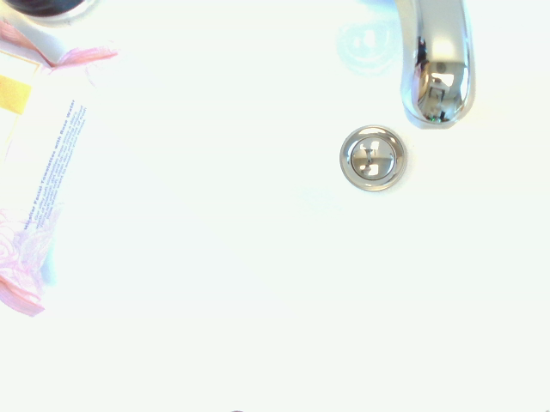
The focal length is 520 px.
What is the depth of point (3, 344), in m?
0.437
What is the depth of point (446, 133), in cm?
40.9
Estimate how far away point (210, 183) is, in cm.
42.3
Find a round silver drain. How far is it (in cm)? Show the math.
Position in the image: (373, 154)
Endpoints: (340, 158), (406, 158)
Apparent size = 406 - 340 = 66 px
True size ≈ 5.0 cm
Depth = focal length × true size / apparent size = 520 × 5.0 / 66 = 39.4 cm
